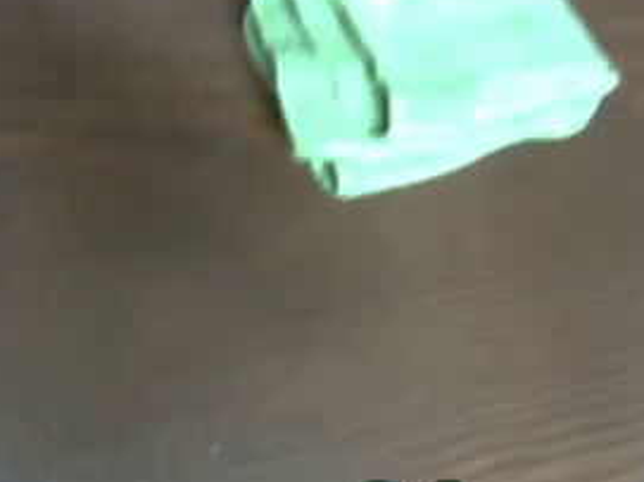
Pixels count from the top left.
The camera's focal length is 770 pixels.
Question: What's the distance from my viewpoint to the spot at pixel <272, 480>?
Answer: 28.8 centimeters.

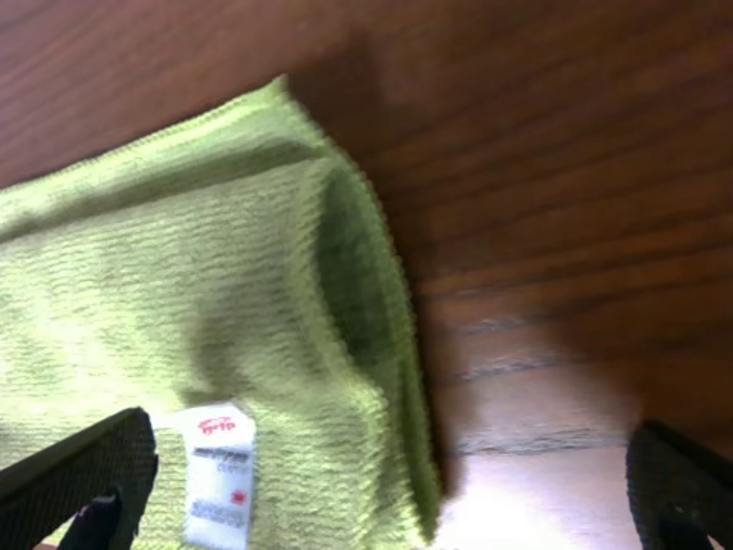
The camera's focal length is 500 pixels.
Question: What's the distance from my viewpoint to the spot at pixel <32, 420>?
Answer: 15.6 centimeters.

